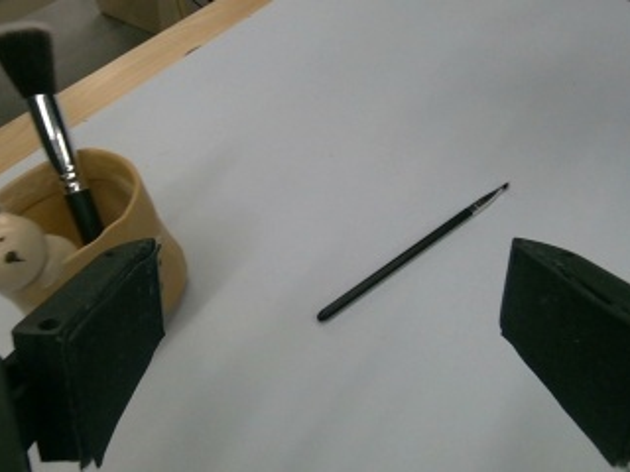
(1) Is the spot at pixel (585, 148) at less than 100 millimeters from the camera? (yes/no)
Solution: No.
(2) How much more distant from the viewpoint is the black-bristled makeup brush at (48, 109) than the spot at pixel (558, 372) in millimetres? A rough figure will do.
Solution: 101 millimeters.
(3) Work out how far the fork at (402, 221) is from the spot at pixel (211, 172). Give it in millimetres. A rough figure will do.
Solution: Not found.
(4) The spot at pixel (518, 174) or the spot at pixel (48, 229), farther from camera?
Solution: The spot at pixel (518, 174).
